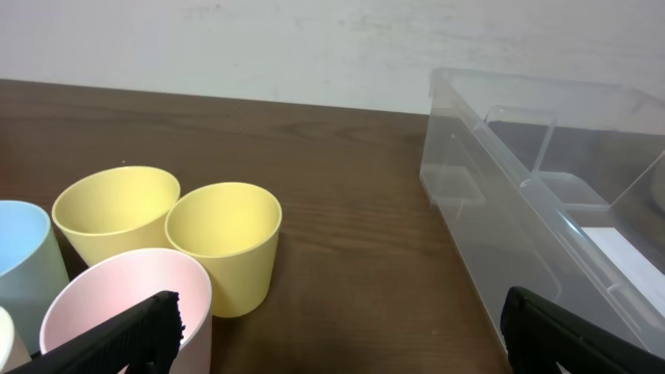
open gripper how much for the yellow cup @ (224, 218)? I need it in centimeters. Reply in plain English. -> The estimated width of the yellow cup @ (224, 218) is 6.3 cm.
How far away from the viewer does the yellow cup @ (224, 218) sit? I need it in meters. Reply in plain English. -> The yellow cup @ (224, 218) lies at roughly 0.274 m from the camera.
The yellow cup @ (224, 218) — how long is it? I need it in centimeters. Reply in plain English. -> The actual length of the yellow cup @ (224, 218) is close to 9.5 cm.
